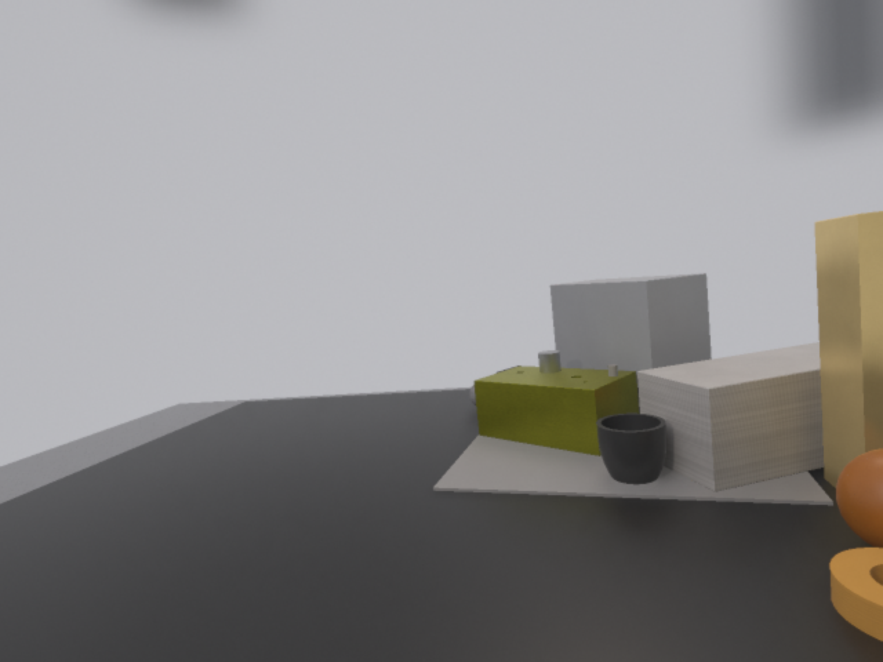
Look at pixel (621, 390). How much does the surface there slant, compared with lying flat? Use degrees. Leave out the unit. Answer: 90
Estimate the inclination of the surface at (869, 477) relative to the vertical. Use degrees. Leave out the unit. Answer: 40
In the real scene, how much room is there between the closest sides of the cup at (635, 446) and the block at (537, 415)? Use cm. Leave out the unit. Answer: 3.0
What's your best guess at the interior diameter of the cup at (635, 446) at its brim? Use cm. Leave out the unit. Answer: 5.3
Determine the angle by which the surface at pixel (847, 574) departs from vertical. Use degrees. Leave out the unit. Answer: 90
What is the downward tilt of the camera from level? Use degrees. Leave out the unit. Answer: 5
